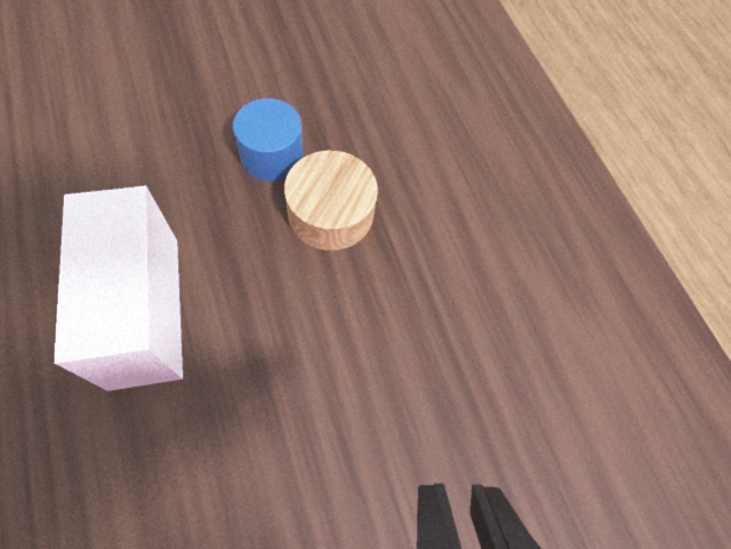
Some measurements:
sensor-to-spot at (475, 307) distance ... 27.1cm
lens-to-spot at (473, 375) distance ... 25.6cm
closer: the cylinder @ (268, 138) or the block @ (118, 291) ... the block
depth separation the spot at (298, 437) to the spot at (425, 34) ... 11.2cm
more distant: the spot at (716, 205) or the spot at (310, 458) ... the spot at (716, 205)
